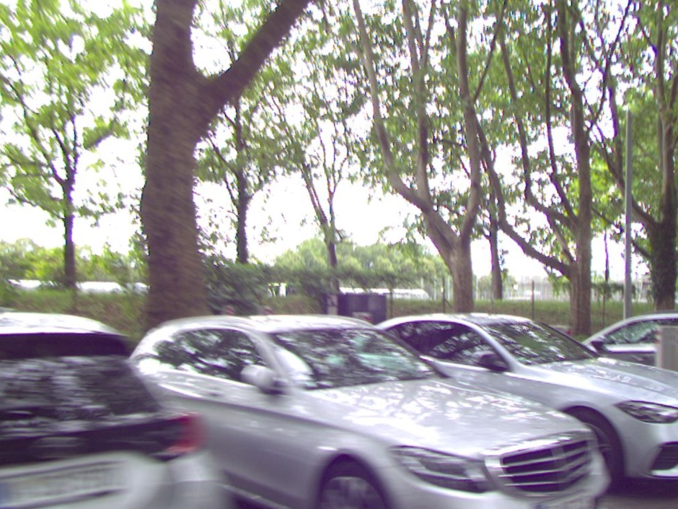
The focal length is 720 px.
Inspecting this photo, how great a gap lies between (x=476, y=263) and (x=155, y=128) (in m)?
15.8

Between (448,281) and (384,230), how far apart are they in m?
24.0

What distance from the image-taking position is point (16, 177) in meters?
23.0

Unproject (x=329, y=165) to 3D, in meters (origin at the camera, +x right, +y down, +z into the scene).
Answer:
(-0.45, -3.95, 33.79)

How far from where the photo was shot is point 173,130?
8075 mm

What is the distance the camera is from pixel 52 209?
2358 centimetres

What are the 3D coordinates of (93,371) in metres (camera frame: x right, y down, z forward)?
(-1.15, 0.53, 3.31)

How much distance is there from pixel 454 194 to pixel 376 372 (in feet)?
145

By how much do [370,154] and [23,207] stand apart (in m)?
14.0

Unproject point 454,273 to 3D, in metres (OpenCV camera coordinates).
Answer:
(3.64, 0.62, 22.88)

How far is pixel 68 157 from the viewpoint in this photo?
2620 centimetres

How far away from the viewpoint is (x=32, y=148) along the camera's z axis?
27374 mm

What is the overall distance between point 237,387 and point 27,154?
952 inches

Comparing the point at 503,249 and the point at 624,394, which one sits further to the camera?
the point at 503,249

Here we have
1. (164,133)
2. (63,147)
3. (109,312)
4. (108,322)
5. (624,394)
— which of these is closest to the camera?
(108,322)

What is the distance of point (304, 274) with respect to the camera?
779 inches

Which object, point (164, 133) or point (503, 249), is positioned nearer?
point (164, 133)

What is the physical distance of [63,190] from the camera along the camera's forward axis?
26.7 metres

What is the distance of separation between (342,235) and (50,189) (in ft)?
44.4

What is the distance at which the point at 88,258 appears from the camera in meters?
15.8

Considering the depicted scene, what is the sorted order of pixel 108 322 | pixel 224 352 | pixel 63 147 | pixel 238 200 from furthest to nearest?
pixel 238 200 → pixel 63 147 → pixel 224 352 → pixel 108 322

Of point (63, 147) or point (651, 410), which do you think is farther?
point (63, 147)

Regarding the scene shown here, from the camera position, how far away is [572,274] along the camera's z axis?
27555mm
